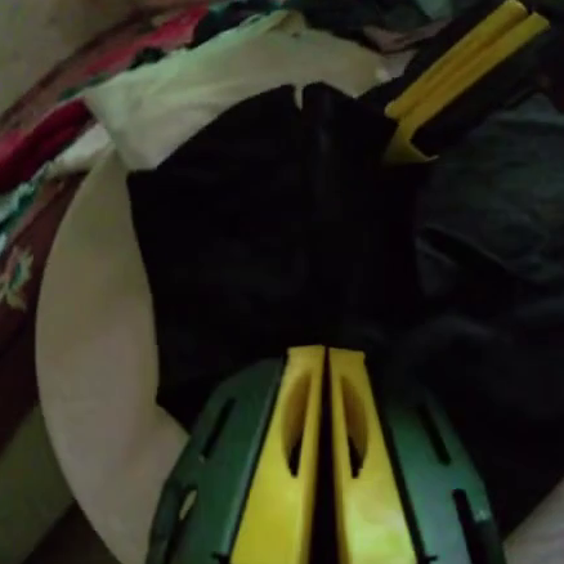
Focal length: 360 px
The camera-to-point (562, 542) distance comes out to 16 centimeters.
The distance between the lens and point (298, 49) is 49 centimeters.
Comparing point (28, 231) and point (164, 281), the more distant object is point (28, 231).
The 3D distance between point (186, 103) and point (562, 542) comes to 59 centimeters.
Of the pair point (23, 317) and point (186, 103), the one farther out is point (23, 317).
